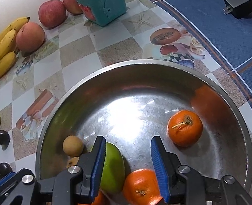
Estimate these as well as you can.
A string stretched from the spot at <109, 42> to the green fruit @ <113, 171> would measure 0.207 meters.
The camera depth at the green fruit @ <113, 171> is 0.135 meters.
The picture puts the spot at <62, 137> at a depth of 0.182 meters.
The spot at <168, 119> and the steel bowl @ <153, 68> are 0.062 meters apart.
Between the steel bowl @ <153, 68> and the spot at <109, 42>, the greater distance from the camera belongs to the spot at <109, 42>.
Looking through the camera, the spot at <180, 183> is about 0.069 meters away.
